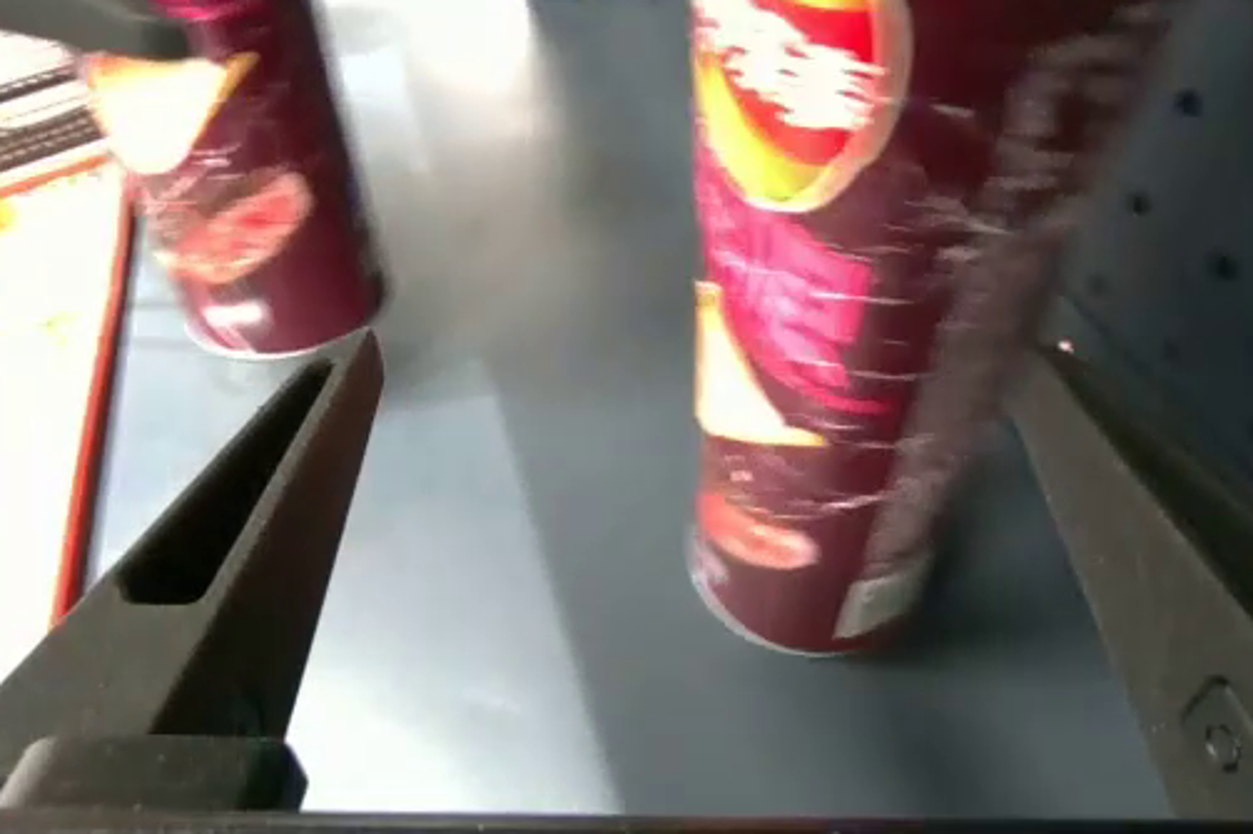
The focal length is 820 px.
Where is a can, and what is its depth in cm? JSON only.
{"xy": [222, 120], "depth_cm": 20.6}
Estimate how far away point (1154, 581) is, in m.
0.09
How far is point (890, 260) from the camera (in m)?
0.12
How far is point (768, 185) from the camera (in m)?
0.12
